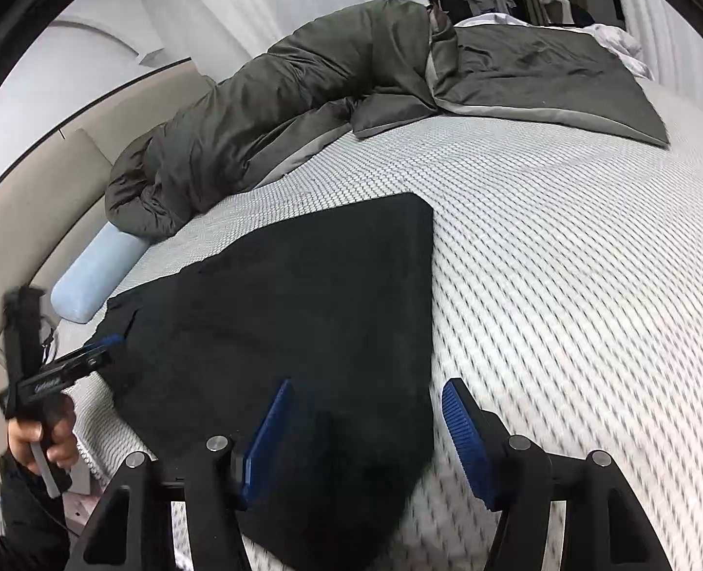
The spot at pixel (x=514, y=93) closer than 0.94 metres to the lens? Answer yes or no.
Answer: Yes
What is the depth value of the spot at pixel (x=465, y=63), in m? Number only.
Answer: 0.511
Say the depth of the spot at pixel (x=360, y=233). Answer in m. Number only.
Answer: 0.261
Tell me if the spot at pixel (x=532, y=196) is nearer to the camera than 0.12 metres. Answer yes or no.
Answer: No
